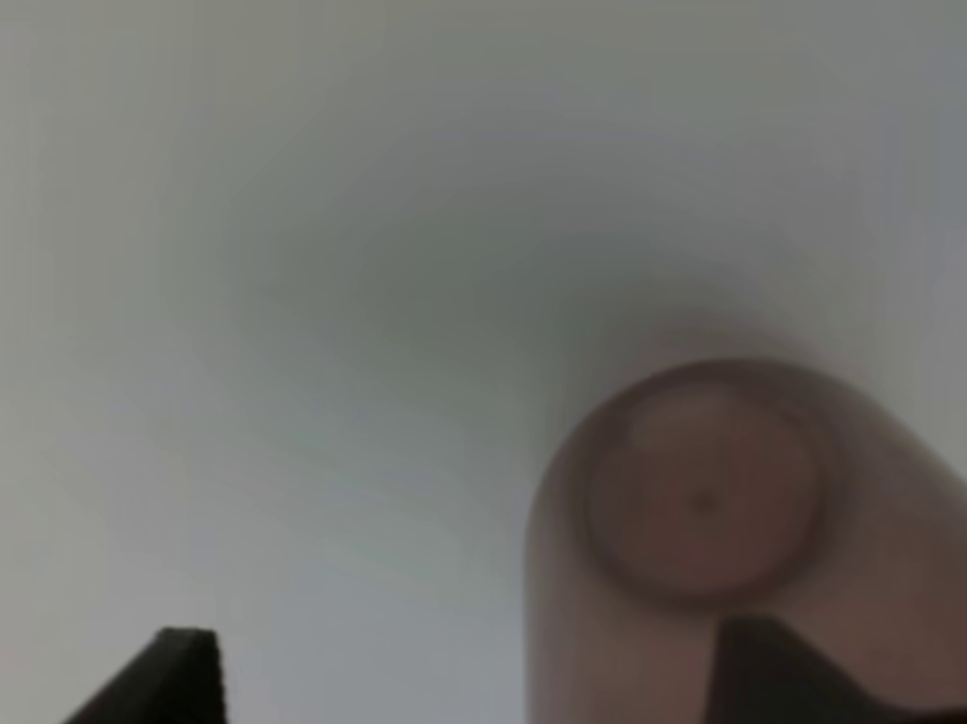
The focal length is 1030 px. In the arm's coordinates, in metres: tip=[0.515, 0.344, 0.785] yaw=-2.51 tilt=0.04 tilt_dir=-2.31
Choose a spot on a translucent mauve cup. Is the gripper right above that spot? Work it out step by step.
Translucent mauve cup: at (704, 526)
Where the gripper would land: (447, 435)
Offset right in the image ≈ 0.045 m
Offset up in the image ≈ -0.016 m
Image right, in the arm's axes = (cos(yaw), sin(yaw)) = (cos(-2.51), sin(-2.51)) = (-0.807, -0.590)
Image up, in the arm's axes = (-sin(yaw), cos(yaw)) = (0.590, -0.807)
Move = offset right × image right + offset up × image up = 0.045 × (-0.807, -0.590) + (-0.016) × (0.590, -0.807) = (-0.046, -0.014) m
New position = tip + move = (0.515, 0.344) + (-0.046, -0.014) = (0.469, 0.330) m
Distance to move = √((-0.046)² + (-0.014)²) = 0.048 m
Lined up (within 0.02 m)? 0.048 ≥ 0.02, so no
